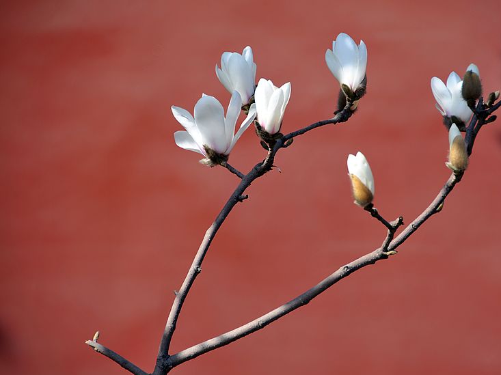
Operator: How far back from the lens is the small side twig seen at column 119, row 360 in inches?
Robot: Maybe 37.4 inches.
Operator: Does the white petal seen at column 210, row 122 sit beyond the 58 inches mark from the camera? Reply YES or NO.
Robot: NO
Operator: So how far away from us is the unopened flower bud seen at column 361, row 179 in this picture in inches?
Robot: Its depth is about 34.6 inches.
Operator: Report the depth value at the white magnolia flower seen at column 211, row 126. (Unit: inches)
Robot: It's about 36.5 inches away.
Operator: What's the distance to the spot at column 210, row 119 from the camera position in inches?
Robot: About 36.2 inches from the camera.
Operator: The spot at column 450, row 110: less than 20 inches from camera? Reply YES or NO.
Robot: NO
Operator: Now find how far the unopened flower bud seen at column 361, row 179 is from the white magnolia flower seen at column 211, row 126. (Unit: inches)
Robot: I get 7.1 inches.
